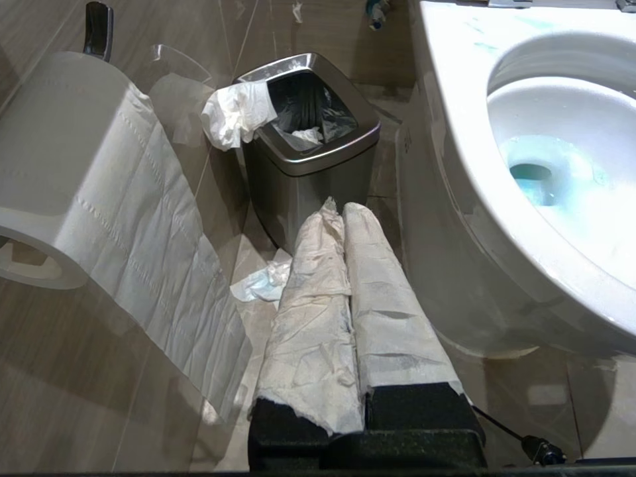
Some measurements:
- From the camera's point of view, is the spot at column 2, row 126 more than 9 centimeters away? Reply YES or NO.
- YES.
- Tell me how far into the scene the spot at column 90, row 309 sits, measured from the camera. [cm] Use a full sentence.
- The spot at column 90, row 309 has a depth from the camera of 36.2 centimeters.
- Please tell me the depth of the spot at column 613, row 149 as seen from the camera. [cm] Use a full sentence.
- The estimated depth of the spot at column 613, row 149 from the camera is 62.7 centimeters.
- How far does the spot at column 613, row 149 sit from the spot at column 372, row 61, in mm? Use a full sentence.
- The real-world distance between the spot at column 372, row 61 and the spot at column 613, row 149 is approximately 620 millimeters.
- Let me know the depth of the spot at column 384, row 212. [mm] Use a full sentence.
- The range from the camera to the spot at column 384, row 212 is 940 millimeters.
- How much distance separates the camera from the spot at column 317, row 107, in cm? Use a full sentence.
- The depth of the spot at column 317, row 107 is 75.6 centimeters.
